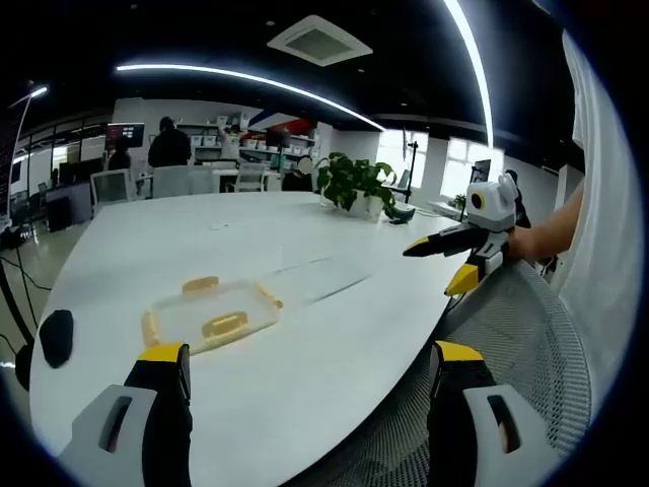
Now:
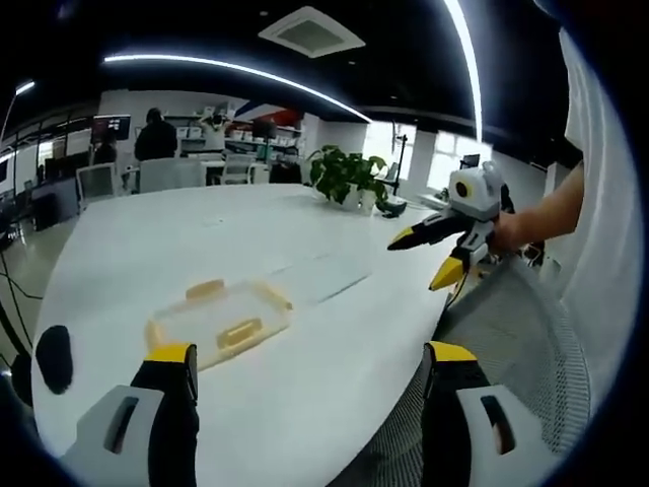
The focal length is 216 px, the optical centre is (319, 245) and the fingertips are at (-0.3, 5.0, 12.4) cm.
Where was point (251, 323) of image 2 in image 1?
[237, 316]
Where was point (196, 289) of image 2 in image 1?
[191, 284]
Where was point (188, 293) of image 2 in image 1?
[183, 288]
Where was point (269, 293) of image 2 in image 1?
[260, 292]
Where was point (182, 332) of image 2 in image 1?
[174, 325]
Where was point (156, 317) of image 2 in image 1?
[153, 308]
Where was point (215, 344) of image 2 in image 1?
[201, 333]
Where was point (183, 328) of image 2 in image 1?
[176, 320]
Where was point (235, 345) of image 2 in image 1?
[222, 335]
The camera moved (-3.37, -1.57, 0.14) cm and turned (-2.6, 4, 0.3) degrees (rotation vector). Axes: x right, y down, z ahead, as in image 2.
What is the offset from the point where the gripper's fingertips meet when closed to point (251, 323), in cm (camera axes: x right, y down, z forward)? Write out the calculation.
Same point in image 1: (237, 316)
Lens distortion: too large to triangulate
Estimated depth ≈ 22.4 cm
Right of the camera ≈ -7.6 cm
Down from the camera ≈ 8.7 cm
From the fingertips = (right, down, depth) − fingertips = (-7.6, 8.7, 22.4) − (-0.3, 5.0, 12.4) = (-7.3, 3.7, 10.0) cm
Is that point where the fingertips would close? no
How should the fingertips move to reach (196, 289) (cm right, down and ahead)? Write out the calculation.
Same point in image 1: (191, 284)
Lens distortion: too large to triangulate
Estimated depth ≈ 25.5 cm
Right of the camera ≈ -16.7 cm
Down from the camera ≈ 6.0 cm
From the fingertips = (right, down, depth) − fingertips = (-16.7, 6.0, 25.5) − (-0.3, 5.0, 12.4) = (-16.4, 1.0, 13.1) cm
Is that point where the fingertips would close? no
